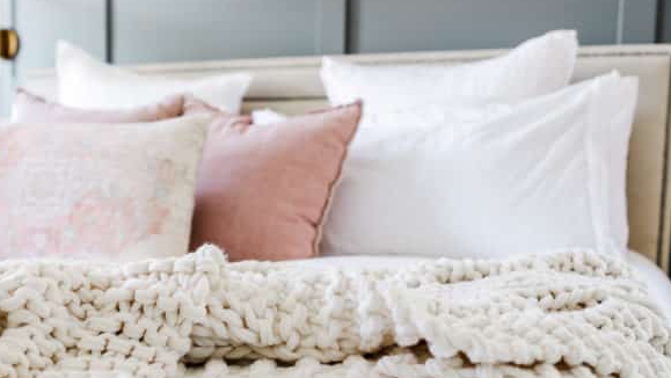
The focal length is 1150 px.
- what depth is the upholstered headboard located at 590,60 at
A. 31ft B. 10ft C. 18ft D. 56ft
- B
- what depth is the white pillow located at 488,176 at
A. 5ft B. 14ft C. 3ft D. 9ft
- D
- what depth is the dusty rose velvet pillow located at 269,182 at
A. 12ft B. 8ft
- B
